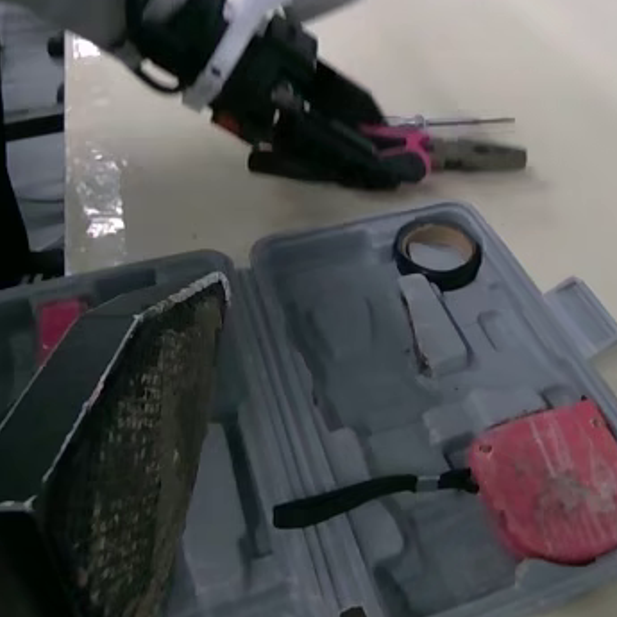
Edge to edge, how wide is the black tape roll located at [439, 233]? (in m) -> about 0.045 meters
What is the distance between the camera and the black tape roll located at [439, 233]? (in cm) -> about 35.9 centimeters
